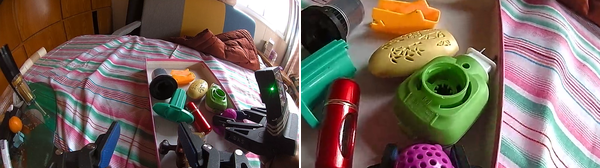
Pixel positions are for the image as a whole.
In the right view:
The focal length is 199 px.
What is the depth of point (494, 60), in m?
0.159
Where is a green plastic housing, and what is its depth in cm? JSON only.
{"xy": [445, 97], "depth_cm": 10.8}
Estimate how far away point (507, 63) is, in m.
0.183
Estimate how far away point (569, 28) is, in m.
0.217
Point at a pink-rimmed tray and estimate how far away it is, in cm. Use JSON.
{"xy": [498, 77], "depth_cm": 13.5}
